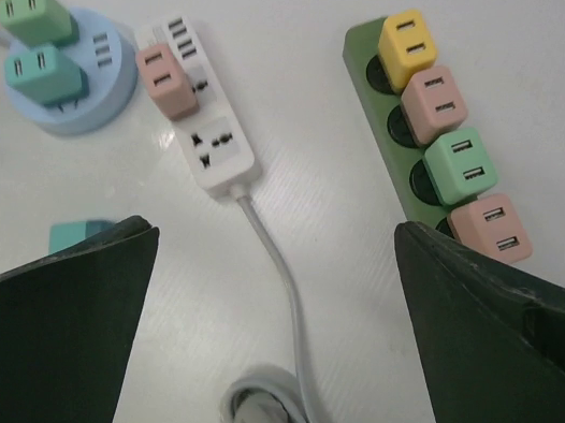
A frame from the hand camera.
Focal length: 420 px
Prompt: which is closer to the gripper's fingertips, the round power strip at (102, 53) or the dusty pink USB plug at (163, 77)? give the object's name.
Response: the dusty pink USB plug

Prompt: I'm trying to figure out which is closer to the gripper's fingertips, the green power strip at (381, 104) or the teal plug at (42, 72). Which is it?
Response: the green power strip

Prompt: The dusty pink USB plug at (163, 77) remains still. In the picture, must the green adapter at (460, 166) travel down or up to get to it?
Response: up

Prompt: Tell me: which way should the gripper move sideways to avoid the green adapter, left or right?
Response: left

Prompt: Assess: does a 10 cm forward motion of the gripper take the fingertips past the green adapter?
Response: yes

